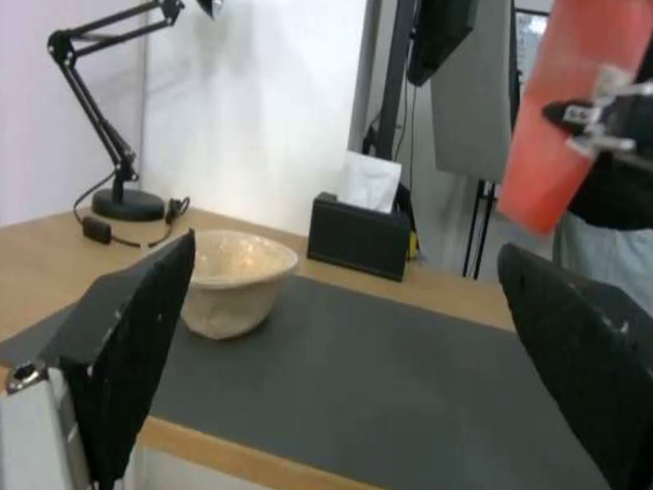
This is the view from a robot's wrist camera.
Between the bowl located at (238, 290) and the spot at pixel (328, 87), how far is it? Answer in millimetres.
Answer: 603 mm
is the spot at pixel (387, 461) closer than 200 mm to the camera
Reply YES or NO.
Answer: NO
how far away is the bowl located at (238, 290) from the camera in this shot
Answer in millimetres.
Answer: 429 mm
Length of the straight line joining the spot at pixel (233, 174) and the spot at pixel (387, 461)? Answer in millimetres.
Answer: 752 mm
